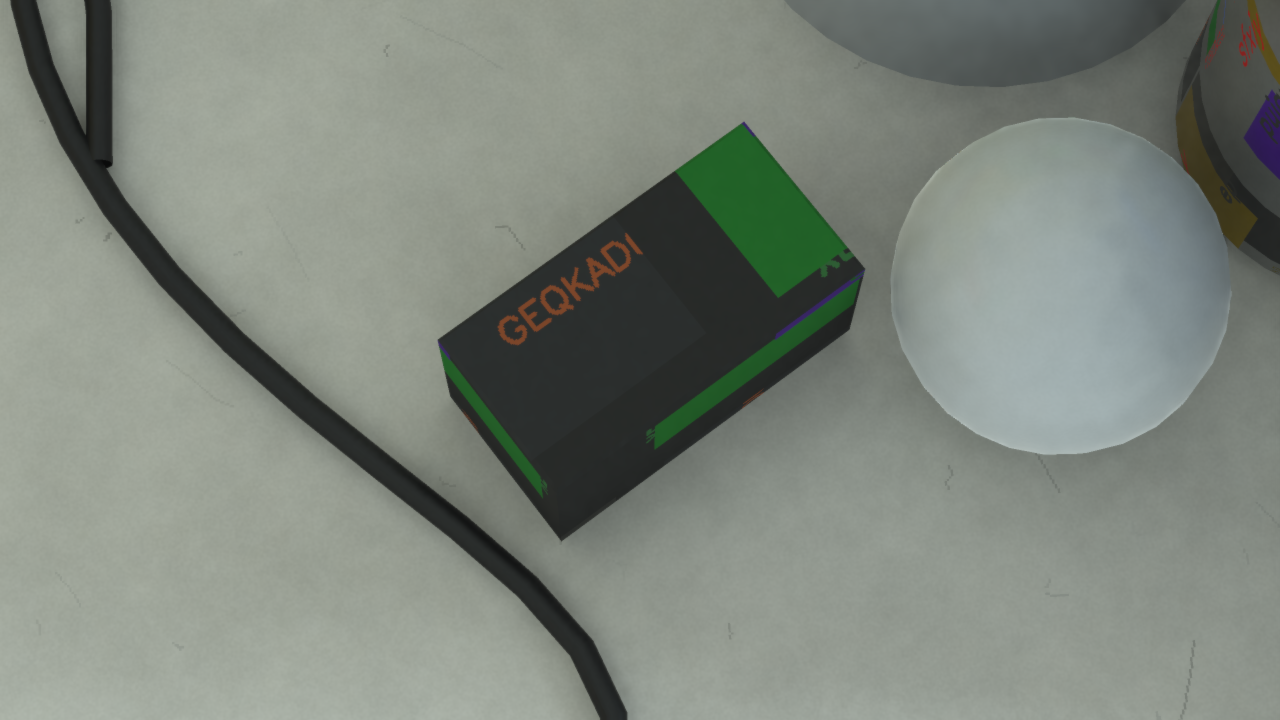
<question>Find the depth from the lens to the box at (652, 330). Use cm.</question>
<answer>53.5 cm</answer>
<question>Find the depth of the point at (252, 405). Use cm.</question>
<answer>57.4 cm</answer>
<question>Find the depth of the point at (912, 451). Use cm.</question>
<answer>57.2 cm</answer>
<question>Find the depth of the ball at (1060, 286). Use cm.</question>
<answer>51.4 cm</answer>
